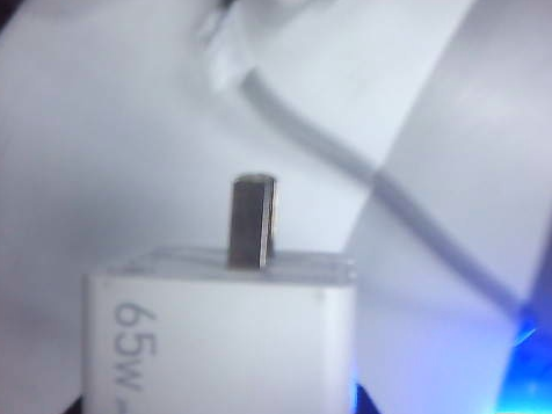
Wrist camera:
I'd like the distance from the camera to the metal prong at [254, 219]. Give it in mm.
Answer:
106 mm
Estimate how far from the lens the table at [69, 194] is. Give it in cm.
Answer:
28.6 cm
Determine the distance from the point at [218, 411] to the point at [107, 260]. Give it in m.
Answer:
0.215 m
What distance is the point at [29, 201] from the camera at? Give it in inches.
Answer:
11.1 in
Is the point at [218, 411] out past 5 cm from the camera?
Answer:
yep
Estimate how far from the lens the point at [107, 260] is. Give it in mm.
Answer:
282 mm
